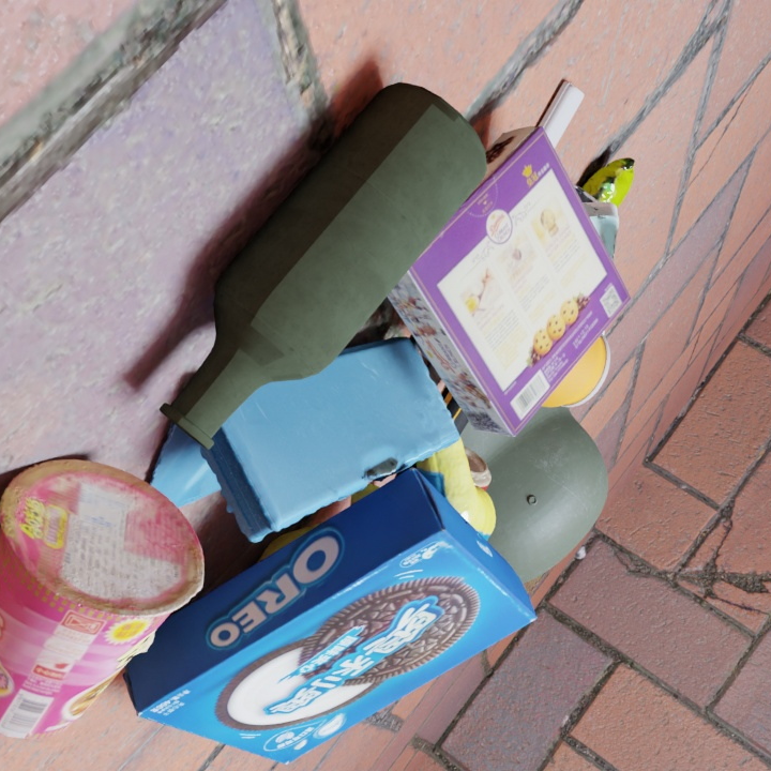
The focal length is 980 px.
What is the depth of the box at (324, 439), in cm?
63.3
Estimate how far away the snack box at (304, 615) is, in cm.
69.7
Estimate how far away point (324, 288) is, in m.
0.463
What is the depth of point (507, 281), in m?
0.623
